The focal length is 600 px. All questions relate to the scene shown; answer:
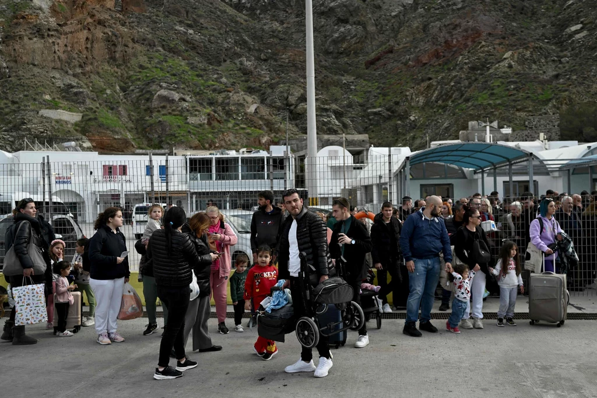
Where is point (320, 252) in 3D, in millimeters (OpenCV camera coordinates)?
(219, 539, 5977)

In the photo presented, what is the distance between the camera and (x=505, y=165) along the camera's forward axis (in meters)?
16.5

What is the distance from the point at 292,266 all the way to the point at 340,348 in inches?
59.7

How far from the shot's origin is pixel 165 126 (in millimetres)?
73688

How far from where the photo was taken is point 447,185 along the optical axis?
23703mm

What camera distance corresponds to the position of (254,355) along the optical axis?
6.82 meters

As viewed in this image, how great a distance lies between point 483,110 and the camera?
70938 mm

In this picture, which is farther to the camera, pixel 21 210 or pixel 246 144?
pixel 246 144

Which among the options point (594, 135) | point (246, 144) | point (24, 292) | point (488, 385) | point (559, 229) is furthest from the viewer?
point (246, 144)

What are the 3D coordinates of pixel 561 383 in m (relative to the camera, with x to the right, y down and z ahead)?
(2.47, 1.74, 5.62)

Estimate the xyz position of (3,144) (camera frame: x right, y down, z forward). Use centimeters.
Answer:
(-3239, -598, 6556)

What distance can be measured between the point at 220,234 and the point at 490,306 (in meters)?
4.46

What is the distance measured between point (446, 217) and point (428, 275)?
9.32ft

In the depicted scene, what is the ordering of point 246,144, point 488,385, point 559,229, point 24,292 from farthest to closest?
1. point 246,144
2. point 559,229
3. point 24,292
4. point 488,385

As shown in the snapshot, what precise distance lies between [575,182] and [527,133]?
30.3 meters

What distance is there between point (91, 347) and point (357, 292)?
132 inches

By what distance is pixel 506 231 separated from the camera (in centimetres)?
1034

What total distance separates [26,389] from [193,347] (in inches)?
72.2

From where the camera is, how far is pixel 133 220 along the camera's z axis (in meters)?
11.0

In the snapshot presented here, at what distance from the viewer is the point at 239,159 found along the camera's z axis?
49.0 ft

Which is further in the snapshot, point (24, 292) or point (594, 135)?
point (594, 135)

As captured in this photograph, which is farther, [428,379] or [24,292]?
[24,292]

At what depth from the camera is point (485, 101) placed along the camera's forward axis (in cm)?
7294
